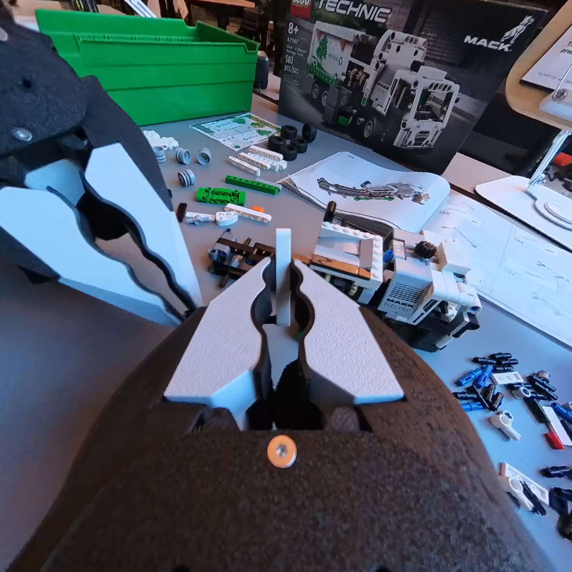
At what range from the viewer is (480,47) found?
311 mm

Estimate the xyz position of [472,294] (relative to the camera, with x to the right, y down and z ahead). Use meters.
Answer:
(0.121, 0.005, 0.155)

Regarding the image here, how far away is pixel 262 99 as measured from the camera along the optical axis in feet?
1.84

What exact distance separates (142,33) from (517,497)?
80.3 centimetres

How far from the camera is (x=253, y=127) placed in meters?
0.45

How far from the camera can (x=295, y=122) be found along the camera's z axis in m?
0.49

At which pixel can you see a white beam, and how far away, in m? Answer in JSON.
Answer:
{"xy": [283, 275], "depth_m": 0.130}

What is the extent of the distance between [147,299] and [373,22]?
49.8 cm

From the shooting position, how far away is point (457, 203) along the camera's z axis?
33.6 centimetres

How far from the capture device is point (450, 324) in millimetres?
166

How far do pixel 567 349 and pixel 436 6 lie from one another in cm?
43.5

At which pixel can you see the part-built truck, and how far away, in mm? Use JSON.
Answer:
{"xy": [399, 278], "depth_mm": 161}

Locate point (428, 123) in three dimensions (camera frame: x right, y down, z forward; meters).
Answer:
(0.228, -0.260, 0.384)

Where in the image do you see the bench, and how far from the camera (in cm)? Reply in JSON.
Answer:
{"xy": [77, 324], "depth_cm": 17.6}

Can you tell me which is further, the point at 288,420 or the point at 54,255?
the point at 288,420

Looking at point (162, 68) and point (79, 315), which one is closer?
point (79, 315)

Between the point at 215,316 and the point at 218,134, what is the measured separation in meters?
0.43

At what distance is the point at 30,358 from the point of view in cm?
15.9

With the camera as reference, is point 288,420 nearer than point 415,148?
Yes

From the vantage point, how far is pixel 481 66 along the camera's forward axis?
1.050 ft
